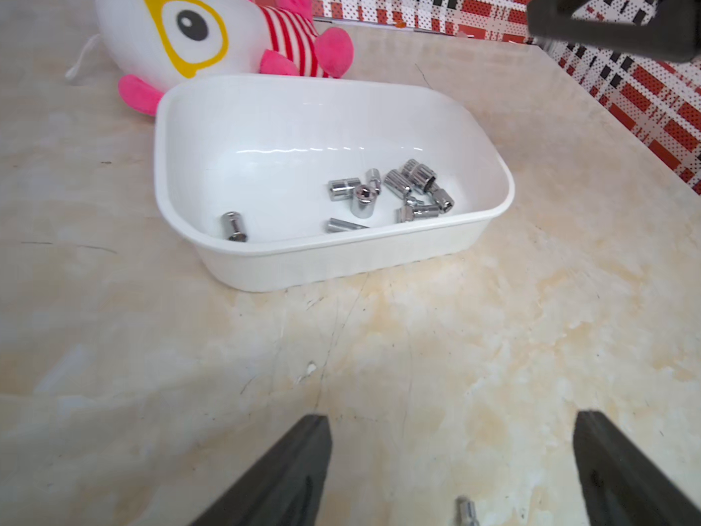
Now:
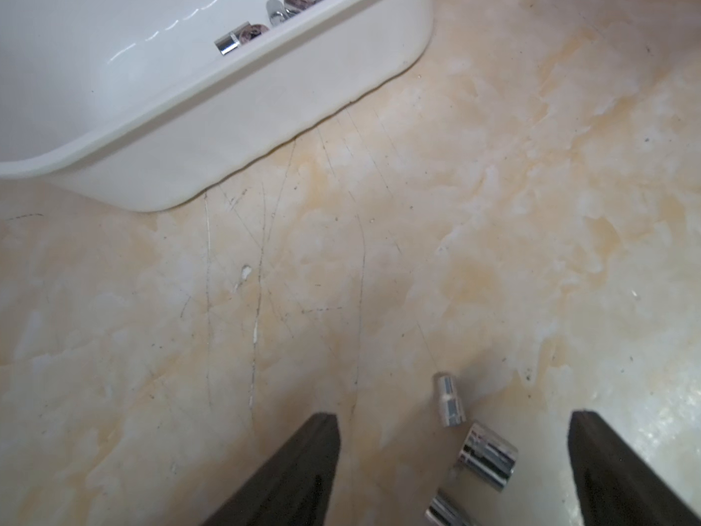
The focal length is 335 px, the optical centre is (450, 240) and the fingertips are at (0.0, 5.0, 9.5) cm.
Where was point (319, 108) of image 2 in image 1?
[399, 261]
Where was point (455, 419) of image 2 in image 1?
out of view
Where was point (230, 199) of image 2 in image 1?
[307, 300]
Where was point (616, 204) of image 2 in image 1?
[580, 394]
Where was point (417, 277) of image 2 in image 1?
[449, 412]
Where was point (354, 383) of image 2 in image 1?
[390, 494]
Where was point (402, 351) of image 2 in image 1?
[432, 473]
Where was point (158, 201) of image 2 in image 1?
[254, 287]
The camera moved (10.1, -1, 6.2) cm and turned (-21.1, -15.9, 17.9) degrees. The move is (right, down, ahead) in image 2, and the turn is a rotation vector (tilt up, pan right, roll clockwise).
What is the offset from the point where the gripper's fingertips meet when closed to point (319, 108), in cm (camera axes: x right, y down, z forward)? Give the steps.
In image 1: (399, 261)
Lens distortion: small
Corrected for the turn = (399, 261) rotated by (21.1, 15.9, -17.9) degrees = (481, 136)
Disparity in x = 481 - 319 = 162 px
Pixels from centre = 481 - 450 = 31 px
Depth = (focal length * move right - pixels from centre * move ahead) / disparity = (335 * 10.1 - 31 * 6.2) / 162 = (3383.5 - 192.2) / 162 = 3191.3 / 162 = 19.7 cm
Right of the camera ≈ -7.7 cm
Down from the camera ≈ -7.3 cm
Offset = (right, down, depth) - fingertips = (-7.7, -7.3, 19.7) - (0.0, 5.0, 9.5) = (-7.7, -12.3, 10.2) cm
If I closed now, would that point be between the fingertips? no
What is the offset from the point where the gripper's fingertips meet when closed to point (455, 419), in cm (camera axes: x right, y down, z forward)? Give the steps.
In image 1: out of view, so can't triangulate
Depth by eye ≈ 14.5 cm
Right of the camera ≈ 0.2 cm
Down from the camera ≈ 7.2 cm
Offset = (right, down, depth) - fingertips = (0.2, 7.2, 14.5) - (0.0, 5.0, 9.5) = (0.2, 2.2, 5.0) cm
If I closed now, would that point be between the fingertips? no
